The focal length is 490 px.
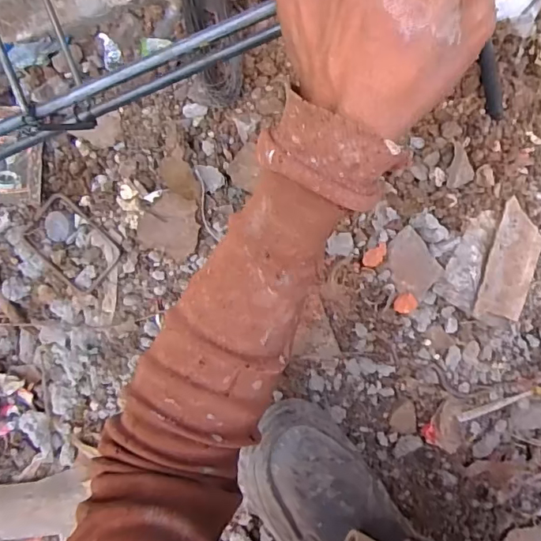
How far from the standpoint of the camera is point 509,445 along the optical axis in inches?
20.43

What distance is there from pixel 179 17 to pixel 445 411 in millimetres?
459

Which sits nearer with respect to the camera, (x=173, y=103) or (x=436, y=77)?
(x=436, y=77)

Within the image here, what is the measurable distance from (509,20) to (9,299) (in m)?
0.543

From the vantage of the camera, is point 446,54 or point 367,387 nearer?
point 446,54

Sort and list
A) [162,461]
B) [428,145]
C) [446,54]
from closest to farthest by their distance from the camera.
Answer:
1. [446,54]
2. [162,461]
3. [428,145]

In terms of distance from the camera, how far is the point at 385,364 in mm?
488

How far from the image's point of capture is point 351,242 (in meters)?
0.458

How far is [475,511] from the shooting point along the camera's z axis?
21.26 inches

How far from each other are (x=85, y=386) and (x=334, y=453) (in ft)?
0.806

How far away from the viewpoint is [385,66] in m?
0.192

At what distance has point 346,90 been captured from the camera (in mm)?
201

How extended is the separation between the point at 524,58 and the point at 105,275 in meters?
0.445

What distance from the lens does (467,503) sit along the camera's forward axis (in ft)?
1.763

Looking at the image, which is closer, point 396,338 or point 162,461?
point 162,461

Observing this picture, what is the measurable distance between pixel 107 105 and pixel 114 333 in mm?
245

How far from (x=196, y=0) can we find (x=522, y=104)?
1.047 feet

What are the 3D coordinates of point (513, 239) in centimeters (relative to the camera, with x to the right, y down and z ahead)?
(22.2, -3.1, 45.6)

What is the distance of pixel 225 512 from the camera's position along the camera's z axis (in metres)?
0.313

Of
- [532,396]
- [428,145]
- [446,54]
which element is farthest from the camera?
[532,396]

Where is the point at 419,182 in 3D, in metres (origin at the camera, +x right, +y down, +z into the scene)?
(0.137, -0.084, 0.452)

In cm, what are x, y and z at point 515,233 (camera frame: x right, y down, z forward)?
(22.3, -3.7, 45.5)

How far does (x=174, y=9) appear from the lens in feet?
1.510
